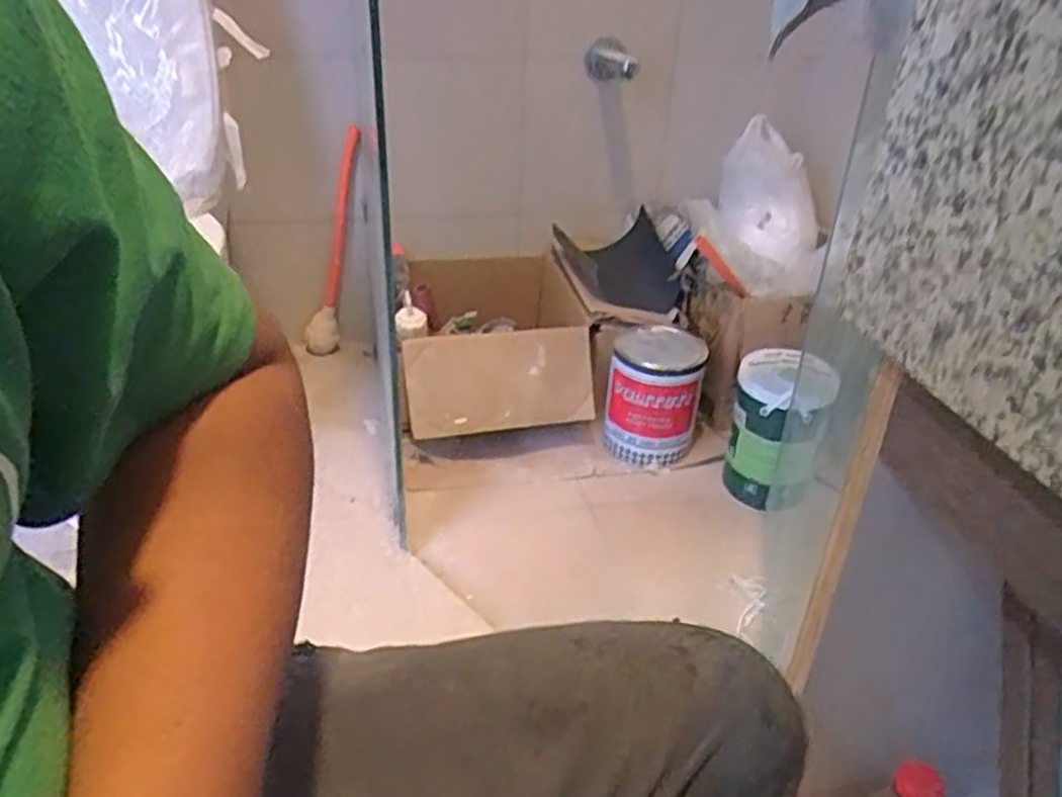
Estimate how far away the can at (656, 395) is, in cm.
144.9
